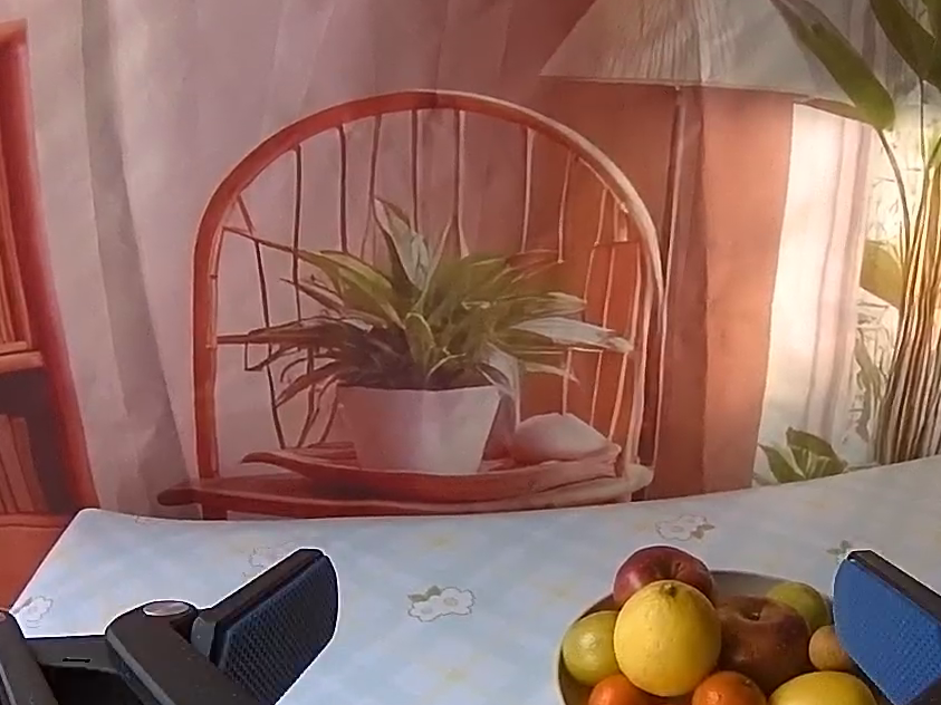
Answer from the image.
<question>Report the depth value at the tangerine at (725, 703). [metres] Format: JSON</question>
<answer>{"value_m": 0.382}</answer>
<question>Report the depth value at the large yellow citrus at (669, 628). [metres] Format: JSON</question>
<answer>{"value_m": 0.394}</answer>
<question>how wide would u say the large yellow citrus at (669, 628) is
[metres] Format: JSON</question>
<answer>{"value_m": 0.056}</answer>
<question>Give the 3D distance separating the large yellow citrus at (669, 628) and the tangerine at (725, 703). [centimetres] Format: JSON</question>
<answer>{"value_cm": 4.7}</answer>
